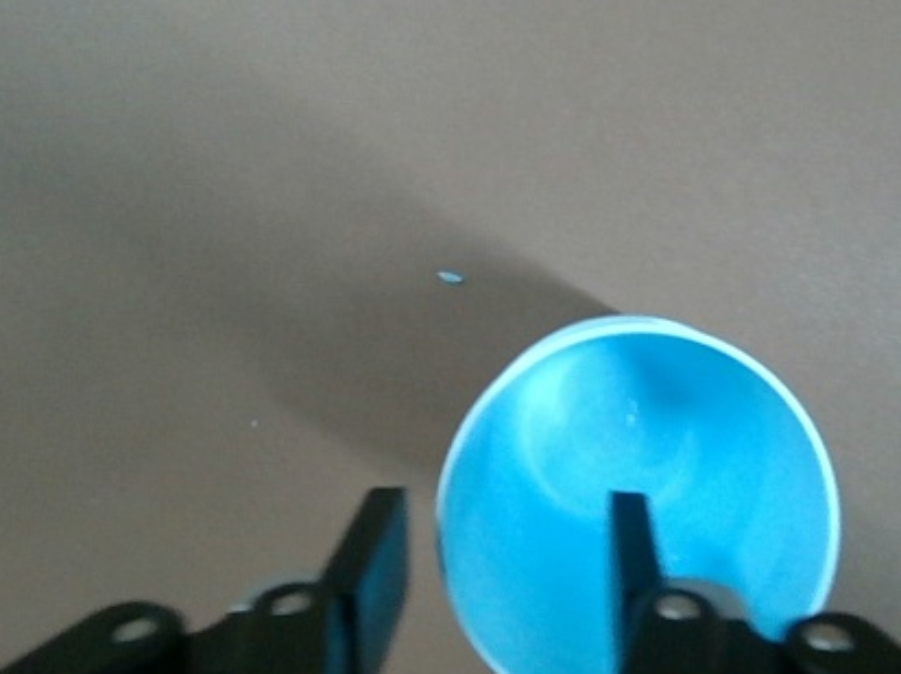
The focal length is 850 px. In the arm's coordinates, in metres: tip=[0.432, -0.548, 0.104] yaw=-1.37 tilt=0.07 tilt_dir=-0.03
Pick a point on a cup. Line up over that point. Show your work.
Cup: pixel (640, 470)
Spot straight below the gripper: (520, 452)
Error right in the image ≈ 0.036 m
Error up in the image ≈ -0.008 m
Image right, in the arm's axes = (cos(yaw), sin(yaw)) = (cos(-1.37), sin(-1.37)) = (0.199, -0.980)
Image up, in the arm's axes = (-sin(yaw), cos(yaw)) = (0.980, 0.199)
Move = error right · image right + error up · image up = 0.036 · (0.199, -0.980) + (-0.008) · (0.980, 0.199) = (-0.001, -0.037) m
Target = tip + move = (0.432, -0.548) + (-0.001, -0.037) = (0.431, -0.585) m
Length of the move = √((-0.001)² + (-0.037)²) = 0.037 m
Already lined up (within 0.02 m)? 0.037 ≥ 0.02, so no
